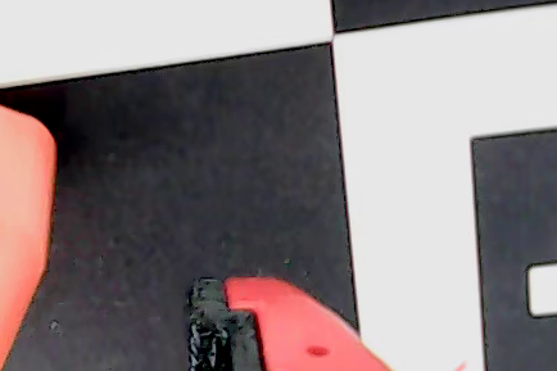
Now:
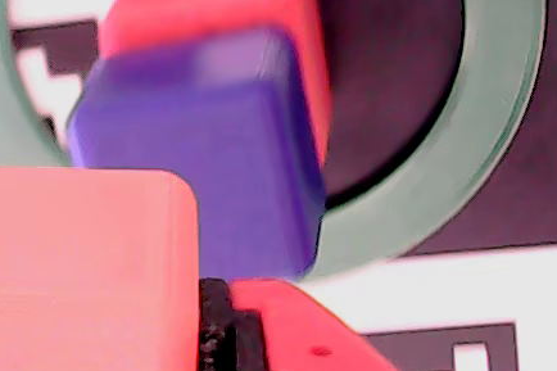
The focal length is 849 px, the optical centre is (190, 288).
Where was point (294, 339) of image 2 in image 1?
moved
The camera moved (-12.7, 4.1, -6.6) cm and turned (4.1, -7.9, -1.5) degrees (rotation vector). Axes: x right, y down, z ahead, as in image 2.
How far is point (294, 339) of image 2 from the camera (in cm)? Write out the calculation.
Match in image 1: it moved, so can't triangulate
Estimated depth ~ 11.2 cm
